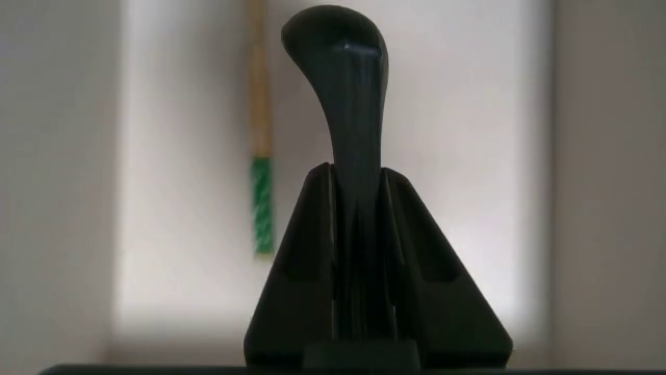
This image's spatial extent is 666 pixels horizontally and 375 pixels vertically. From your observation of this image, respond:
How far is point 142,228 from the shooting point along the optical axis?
0.836 ft

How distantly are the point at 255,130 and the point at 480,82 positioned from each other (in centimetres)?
18.6

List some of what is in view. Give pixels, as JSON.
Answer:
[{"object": "slender dark utensil", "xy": [338, 63]}]

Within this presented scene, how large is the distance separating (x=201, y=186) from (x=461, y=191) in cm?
20.7

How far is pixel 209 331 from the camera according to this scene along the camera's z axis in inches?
10.18

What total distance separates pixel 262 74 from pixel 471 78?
17.0cm

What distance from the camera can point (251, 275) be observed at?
10.39 inches

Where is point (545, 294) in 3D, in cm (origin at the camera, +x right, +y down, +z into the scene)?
(16.3, 8.2, 25.7)

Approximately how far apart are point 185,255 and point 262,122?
0.388ft

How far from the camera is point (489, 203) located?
27.7 centimetres

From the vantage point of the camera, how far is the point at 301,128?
0.878 feet

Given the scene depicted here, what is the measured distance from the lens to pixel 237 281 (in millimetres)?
263

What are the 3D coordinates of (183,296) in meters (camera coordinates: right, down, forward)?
(-0.113, 0.084, 0.259)

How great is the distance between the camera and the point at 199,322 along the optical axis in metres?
0.26

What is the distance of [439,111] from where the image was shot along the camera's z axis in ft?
0.92
